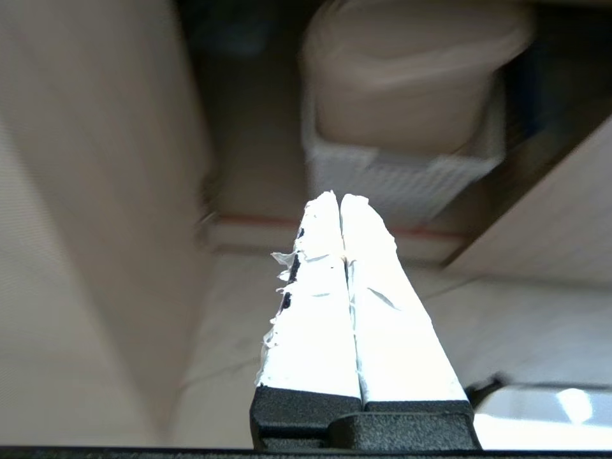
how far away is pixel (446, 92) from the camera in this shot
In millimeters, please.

Approximately 490 millimeters

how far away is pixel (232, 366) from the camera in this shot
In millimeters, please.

Approximately 686 millimeters

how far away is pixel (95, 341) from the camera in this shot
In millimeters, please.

Approximately 346 millimeters

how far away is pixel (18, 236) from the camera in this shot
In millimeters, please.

Approximately 239 millimeters

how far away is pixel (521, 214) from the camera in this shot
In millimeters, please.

Approximately 519 millimeters

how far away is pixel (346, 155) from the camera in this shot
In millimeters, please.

Approximately 552 millimeters

